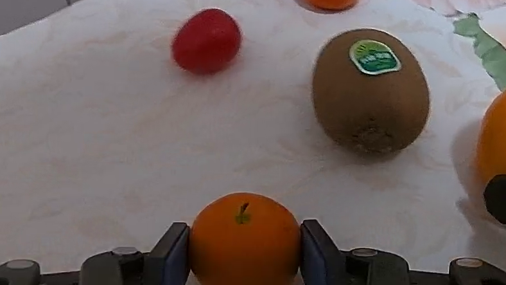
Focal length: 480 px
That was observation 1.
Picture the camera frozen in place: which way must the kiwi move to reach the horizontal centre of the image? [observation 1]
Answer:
left
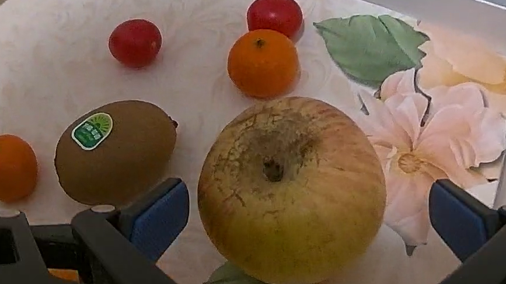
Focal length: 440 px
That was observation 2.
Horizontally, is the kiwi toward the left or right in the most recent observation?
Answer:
left
